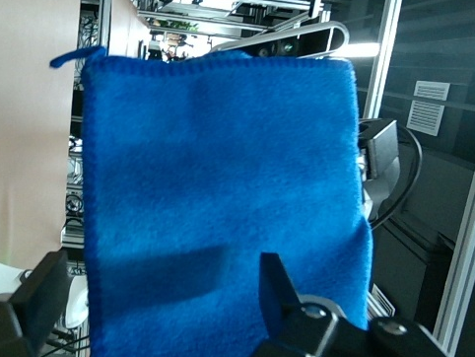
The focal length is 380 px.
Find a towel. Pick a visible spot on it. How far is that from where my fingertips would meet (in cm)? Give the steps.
Where the fingertips would meet: pixel (163, 279), depth ≈ 16.4 cm
Towel: pixel (220, 156), depth ≈ 16.2 cm
Forward = object depth − fingertip depth = 16.2 − 16.4 = -0.2 cm
Right of the fingertips ≈ 2.4 cm
Down from the fingertips ≈ -5.3 cm
Distance = √(forward² + right² + down²) = √((-0.2)² + 2.4² + (-5.3)²) = 5.8 cm
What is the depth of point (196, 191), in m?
0.158
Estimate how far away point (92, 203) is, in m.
0.152
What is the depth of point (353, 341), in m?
0.104
